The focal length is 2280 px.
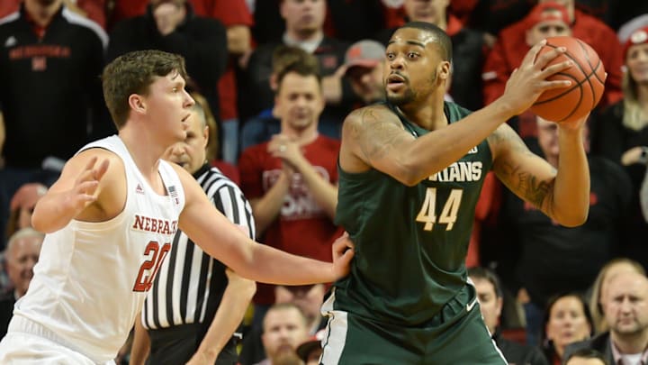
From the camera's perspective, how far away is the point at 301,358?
16016mm

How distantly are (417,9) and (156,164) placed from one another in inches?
374

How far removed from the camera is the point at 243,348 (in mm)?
17750

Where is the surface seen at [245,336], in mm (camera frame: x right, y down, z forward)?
(-642, 1254, 18578)

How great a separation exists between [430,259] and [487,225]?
29.0ft

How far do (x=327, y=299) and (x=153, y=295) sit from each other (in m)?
1.55

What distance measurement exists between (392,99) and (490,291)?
221 inches

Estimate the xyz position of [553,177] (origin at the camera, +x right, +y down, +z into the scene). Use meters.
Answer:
(1.10, -0.02, 10.95)

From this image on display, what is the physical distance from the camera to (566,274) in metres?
18.3

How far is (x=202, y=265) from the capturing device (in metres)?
12.4

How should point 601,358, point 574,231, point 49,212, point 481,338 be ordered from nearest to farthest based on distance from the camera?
point 49,212 → point 481,338 → point 601,358 → point 574,231

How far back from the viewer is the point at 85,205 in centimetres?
907

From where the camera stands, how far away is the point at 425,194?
10.5 m

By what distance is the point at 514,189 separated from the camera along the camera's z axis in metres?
11.3

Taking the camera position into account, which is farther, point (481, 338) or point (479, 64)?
point (479, 64)

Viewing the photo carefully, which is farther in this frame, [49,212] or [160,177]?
[160,177]

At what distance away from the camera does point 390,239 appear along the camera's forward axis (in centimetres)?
1042

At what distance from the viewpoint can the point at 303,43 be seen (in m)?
20.6

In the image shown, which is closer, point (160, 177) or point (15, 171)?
point (160, 177)

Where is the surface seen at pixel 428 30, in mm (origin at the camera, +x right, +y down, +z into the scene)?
(498, -722, 10820)

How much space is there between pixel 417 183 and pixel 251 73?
430 inches

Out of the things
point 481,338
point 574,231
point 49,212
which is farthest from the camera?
point 574,231

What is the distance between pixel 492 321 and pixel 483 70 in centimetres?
518
